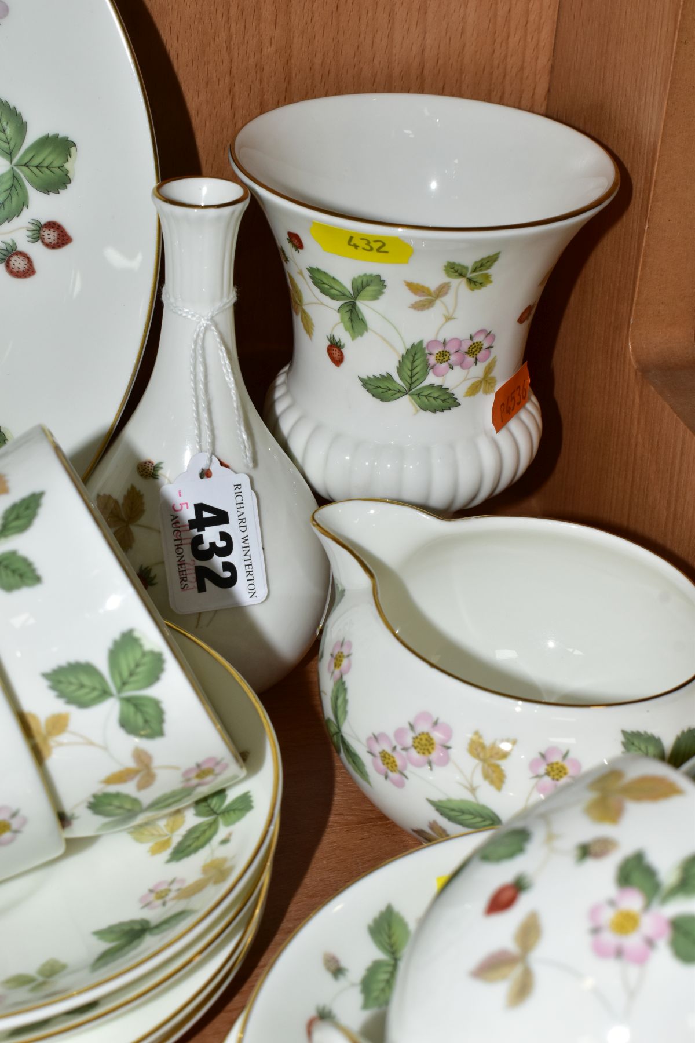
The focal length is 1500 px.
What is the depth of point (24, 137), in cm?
38.0
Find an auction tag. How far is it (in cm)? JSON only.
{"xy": [212, 540], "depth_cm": 37.2}
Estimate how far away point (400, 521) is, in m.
0.39
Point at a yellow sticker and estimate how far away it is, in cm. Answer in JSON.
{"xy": [362, 245], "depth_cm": 36.0}
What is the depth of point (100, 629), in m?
0.31
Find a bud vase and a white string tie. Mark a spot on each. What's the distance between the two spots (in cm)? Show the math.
Bud vase: at (229, 444), depth ≈ 37.2 cm
White string tie: at (201, 375), depth ≈ 36.5 cm
Offset across the image ≈ 1.7 cm
Depth offset = 37.2 - 36.5 = 0.7 cm
Straight-line distance = sqrt(offset across the image^2 + depth offset^2) = sqrt(1.7^2 + 0.7^2) = 1.8 cm
